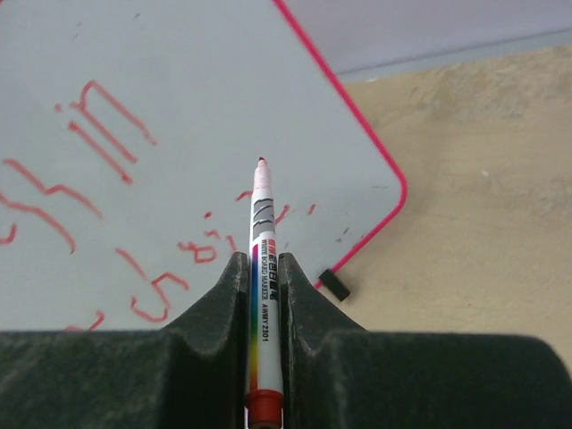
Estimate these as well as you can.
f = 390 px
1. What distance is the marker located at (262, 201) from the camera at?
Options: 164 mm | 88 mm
164 mm
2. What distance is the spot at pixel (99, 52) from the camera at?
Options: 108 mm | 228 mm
228 mm
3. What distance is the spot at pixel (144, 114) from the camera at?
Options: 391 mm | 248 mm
248 mm
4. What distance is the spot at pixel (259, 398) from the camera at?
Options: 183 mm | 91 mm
91 mm
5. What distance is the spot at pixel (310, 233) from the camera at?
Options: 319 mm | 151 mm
319 mm
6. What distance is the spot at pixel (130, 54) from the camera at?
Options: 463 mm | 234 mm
234 mm
